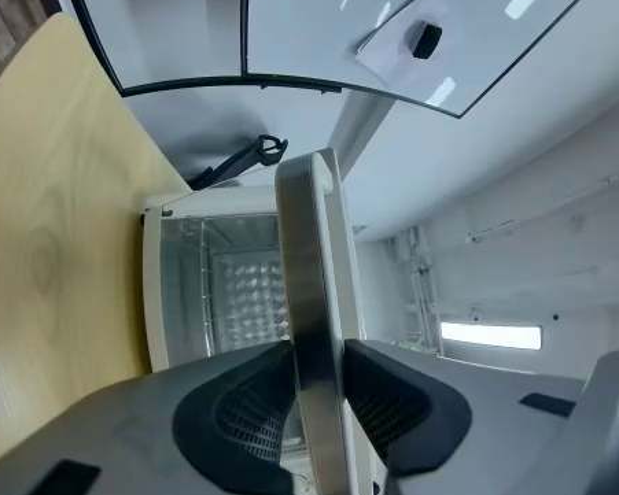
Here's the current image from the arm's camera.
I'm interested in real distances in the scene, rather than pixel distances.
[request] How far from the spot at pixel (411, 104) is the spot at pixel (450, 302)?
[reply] Around 255 cm.
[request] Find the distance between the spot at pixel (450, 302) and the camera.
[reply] Around 238 cm.
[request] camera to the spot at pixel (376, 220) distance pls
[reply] Around 241 cm.
